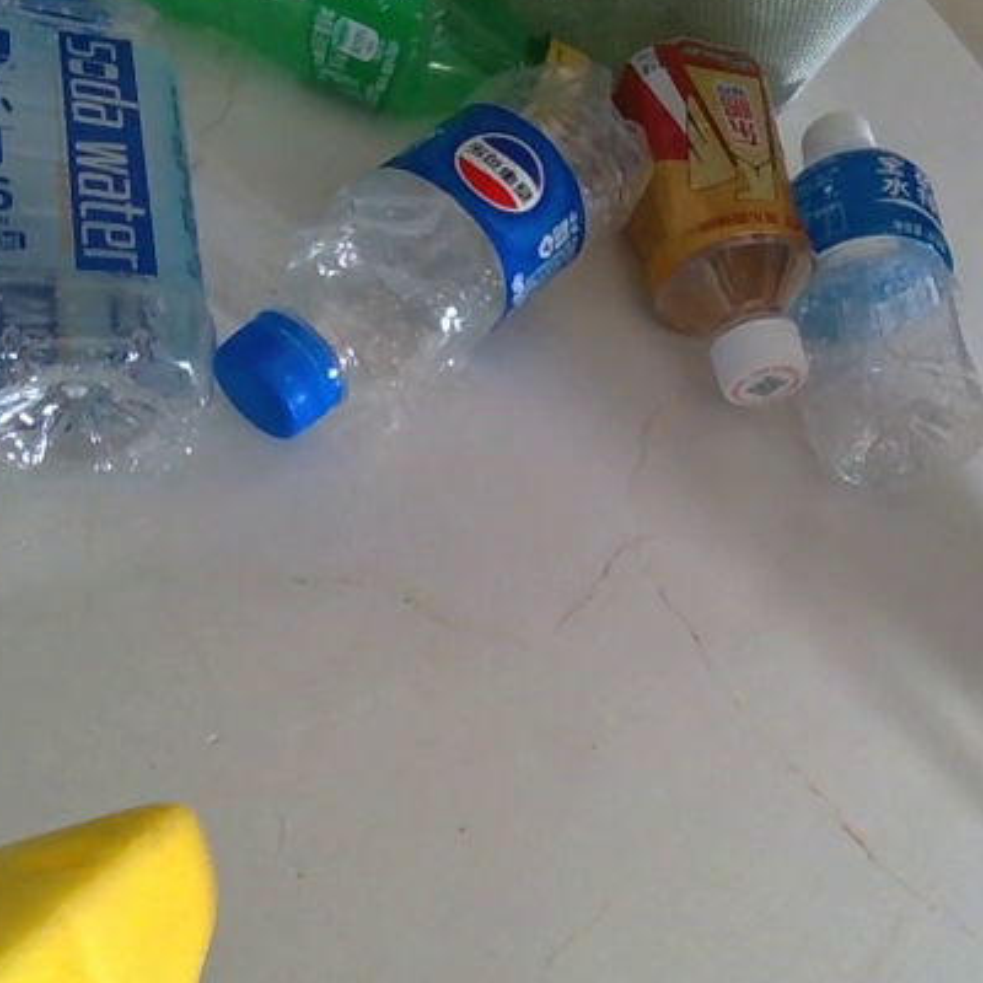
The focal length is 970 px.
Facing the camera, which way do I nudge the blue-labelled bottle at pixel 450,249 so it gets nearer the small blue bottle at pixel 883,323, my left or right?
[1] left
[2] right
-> 1
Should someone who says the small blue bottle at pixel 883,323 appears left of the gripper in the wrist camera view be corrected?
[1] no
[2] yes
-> 2
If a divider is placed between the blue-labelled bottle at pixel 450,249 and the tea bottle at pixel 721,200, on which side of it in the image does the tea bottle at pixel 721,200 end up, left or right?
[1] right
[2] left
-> 1
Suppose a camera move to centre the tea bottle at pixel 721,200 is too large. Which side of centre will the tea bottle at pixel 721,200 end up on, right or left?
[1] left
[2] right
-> 1
